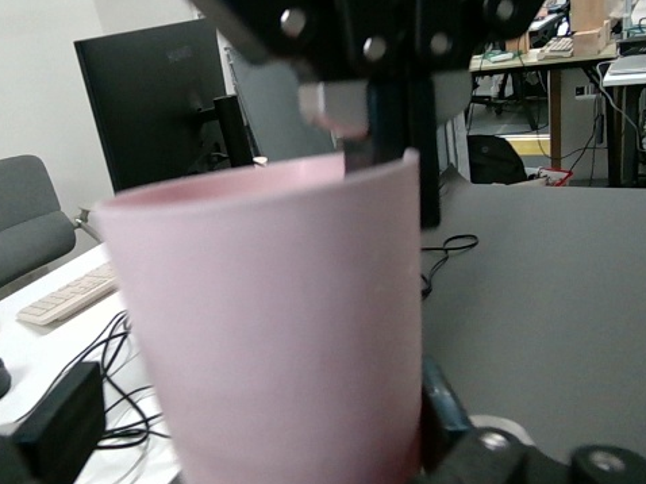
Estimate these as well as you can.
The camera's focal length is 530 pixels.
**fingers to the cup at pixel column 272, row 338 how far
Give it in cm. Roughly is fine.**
8 centimeters.

